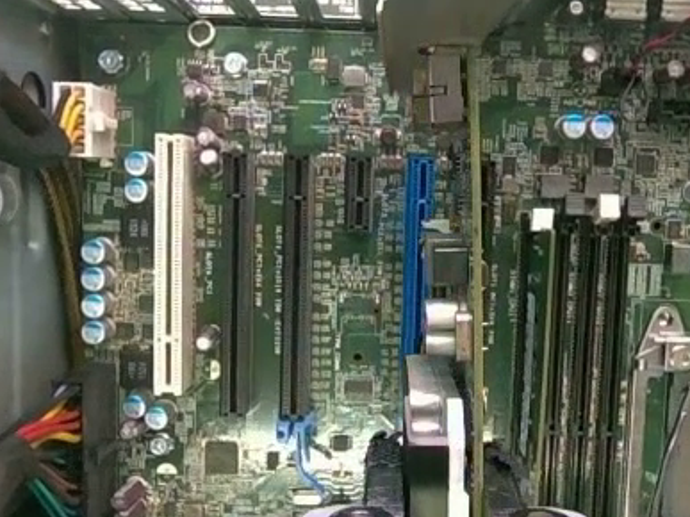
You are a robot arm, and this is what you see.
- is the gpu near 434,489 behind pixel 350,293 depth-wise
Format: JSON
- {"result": false}
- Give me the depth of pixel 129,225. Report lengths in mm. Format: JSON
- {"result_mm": 242}
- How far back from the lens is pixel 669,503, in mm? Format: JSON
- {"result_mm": 242}
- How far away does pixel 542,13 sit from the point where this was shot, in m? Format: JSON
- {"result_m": 0.230}
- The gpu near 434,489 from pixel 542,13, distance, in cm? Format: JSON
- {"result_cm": 16.8}
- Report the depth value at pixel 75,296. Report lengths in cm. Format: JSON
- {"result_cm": 24.6}
